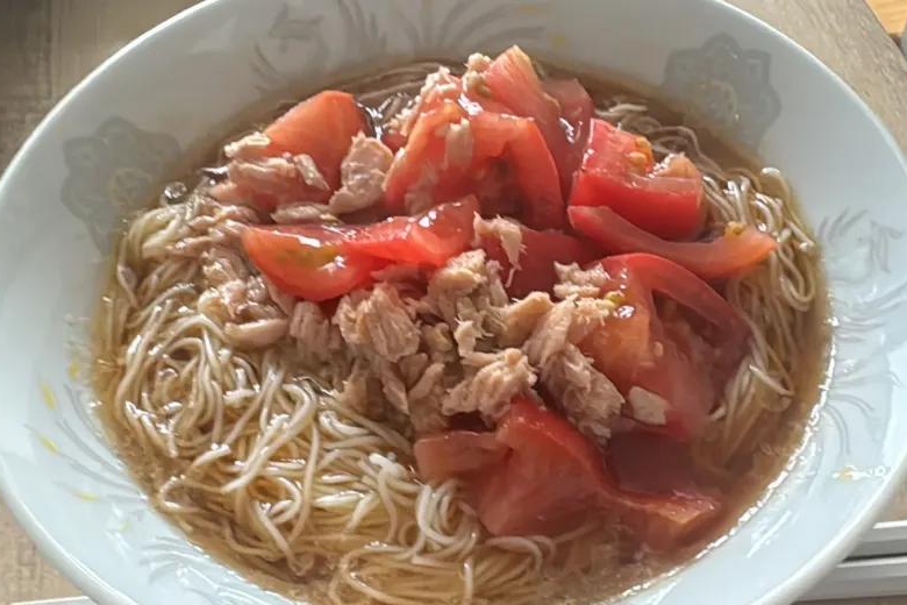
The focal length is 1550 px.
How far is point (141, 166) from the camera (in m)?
0.34
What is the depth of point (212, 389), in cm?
33.2
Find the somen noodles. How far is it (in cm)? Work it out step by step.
Pixel: (356, 417)
Edge pixels: (94, 364), (821, 341)
Apparent span = sqrt((821 - 94)^2 + (364 - 341)^2) = 727 px
Physical span: about 15.4 cm
Depth = focal length * physical span / apparent span = 1550 * 15.4 / 727 = 32.8 cm
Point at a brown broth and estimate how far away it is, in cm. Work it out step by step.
Pixel: (593, 589)
Edge pixels: (99, 397), (808, 420)
Apparent span = sqrt((808 - 99)^2 + (420 - 397)^2) = 709 px
Physical span: about 14.8 cm
Depth = focal length * physical span / apparent span = 1550 * 14.8 / 709 = 32.4 cm
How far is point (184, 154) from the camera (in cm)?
35.3
